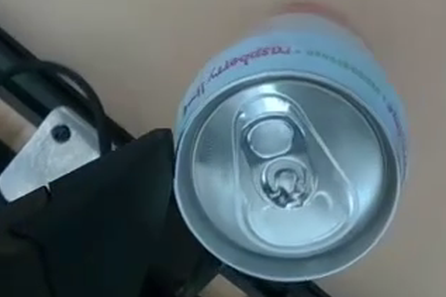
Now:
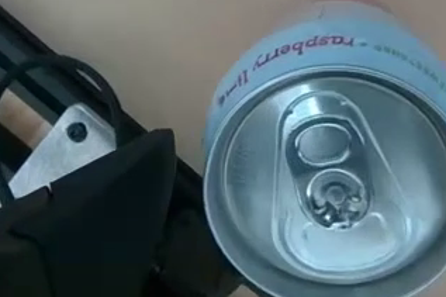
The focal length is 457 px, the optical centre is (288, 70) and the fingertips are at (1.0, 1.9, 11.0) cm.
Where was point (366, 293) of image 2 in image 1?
[317, 263]
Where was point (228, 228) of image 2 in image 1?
[199, 214]
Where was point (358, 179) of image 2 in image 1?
[304, 165]
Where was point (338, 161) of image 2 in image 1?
[283, 151]
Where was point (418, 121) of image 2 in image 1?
[354, 114]
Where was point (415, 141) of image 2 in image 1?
[351, 133]
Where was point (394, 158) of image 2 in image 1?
[334, 147]
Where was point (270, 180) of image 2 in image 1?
[231, 170]
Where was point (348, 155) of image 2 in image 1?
[291, 147]
